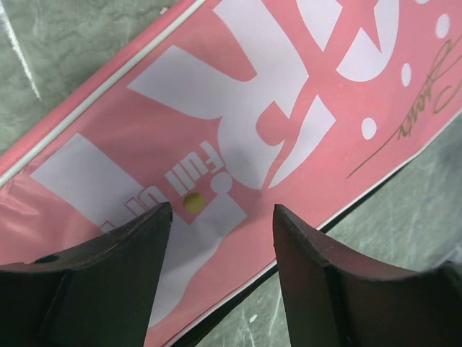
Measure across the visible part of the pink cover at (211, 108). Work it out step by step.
Real size ≈ 13.8 cm
Endpoints: (148, 27), (285, 204)
Size in the image = √((285 - 148)² + (204 - 27)²) = 224 px
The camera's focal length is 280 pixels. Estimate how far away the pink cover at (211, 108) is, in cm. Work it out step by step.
Distance from the camera = focal length × real size / size in the image = 280 × 13.8 / 224 = 17.2 cm
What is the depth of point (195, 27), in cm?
14.5
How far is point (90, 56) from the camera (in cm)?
13.2
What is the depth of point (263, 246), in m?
0.20
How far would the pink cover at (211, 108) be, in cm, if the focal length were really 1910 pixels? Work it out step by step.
Distance from the camera = focal length × real size / size in the image = 1910 × 13.8 / 224 = 117.7 cm
